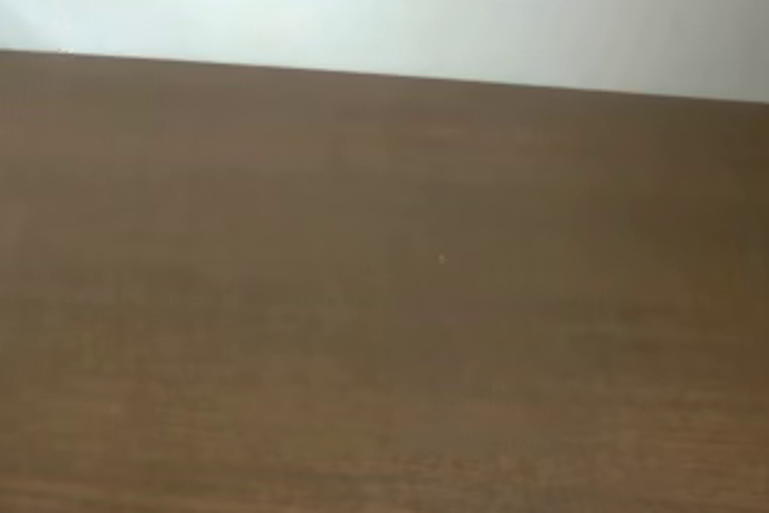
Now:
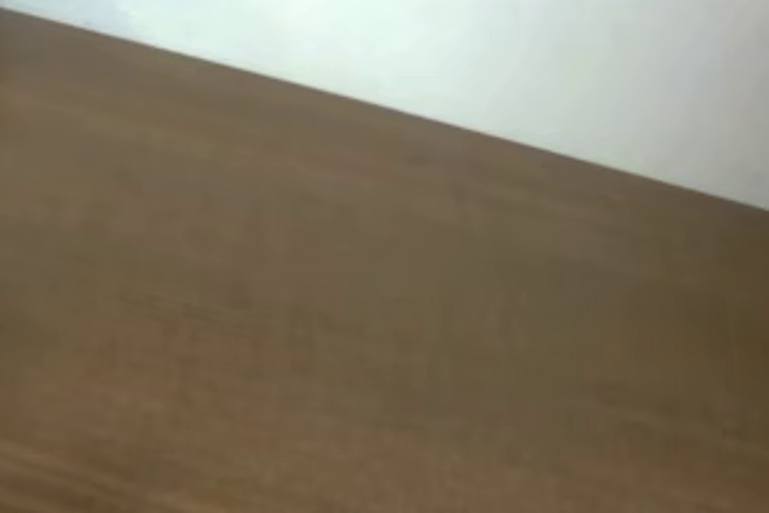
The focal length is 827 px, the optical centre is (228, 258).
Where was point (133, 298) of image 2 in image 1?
[80, 307]
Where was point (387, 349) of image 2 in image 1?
[341, 308]
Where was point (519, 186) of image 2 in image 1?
[454, 122]
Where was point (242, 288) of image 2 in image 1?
[188, 275]
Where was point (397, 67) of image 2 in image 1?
[314, 27]
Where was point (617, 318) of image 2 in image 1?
[568, 233]
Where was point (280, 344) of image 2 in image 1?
[233, 323]
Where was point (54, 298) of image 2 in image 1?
[0, 322]
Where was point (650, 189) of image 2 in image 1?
[586, 99]
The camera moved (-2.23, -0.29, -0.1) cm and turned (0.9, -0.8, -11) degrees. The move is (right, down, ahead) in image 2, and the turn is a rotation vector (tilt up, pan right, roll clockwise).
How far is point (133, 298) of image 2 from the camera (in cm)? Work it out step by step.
Same point in image 1: (80, 307)
Lens distortion: small
Corrected for the turn = (80, 307) rotated by (-0.9, 0.8, 11) degrees = (84, 292)
Parallax in x = 84 - 133 = -49 px
Pixels from centre = 84 - 228 = -144 px
Depth = (focal length * move right - pixels from centre * move ahead) / parallax = (827 * (-2.23) - (-144) * (-0.1)) / (-49) = (-1844.21 - 14.4) / (-49) = -1858.61 / (-49) = 37.9 cm
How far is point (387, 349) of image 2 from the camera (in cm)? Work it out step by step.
Same point in image 1: (341, 308)
Lens distortion: small
Corrected for the turn = (341, 308) rotated by (-0.9, 0.8, 11) degrees = (340, 343)
Parallax in x = 340 - 387 = -47 px
Pixels from centre = 340 - 228 = 112 px
Depth = (focal length * move right - pixels from centre * move ahead) / parallax = (827 * (-2.23) - 112 * (-0.1)) / (-47) = (-1844.21 - (-11.2)) / (-47) = -1833.01 / (-47) = 39.0 cm
